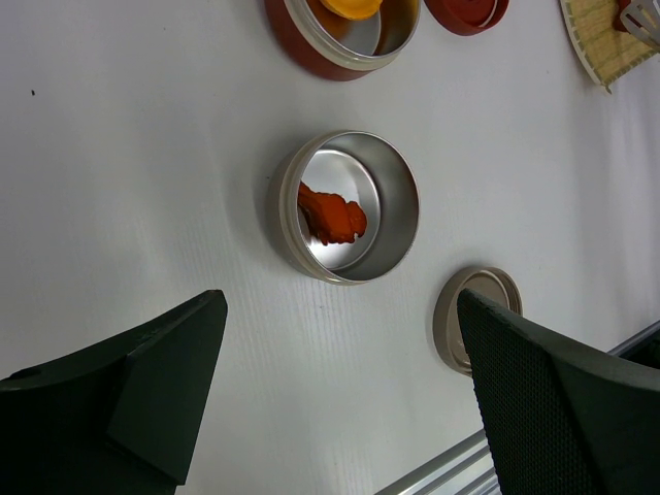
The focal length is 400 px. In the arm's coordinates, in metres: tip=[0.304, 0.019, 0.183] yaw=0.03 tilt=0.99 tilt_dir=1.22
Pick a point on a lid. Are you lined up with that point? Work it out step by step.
Lid: at (466, 18)
Where the gripper would land, going straight down: (228, 277)
Error right in the picture ~ 0.234 m
Error up in the picture ~ 0.255 m
Picture right, in the arm's axes = (cos(yaw), sin(yaw)) = (cos(0.03), sin(0.03)) = (1.000, 0.030)
Picture up, in the arm's axes = (-sin(yaw), cos(yaw)) = (-0.030, 1.000)
Move = error right * picture right + error up * picture up = 0.234 * (1.000, 0.030) + 0.255 * (-0.030, 1.000) = (0.226, 0.262) m
Goal = tip + move = (0.304, 0.019) + (0.226, 0.262) = (0.530, 0.281) m
Length of the move = sqrt(0.226**2 + 0.262**2) = 0.346 m
Lined up (within 0.02 m)? 0.346 >= 0.02, so no
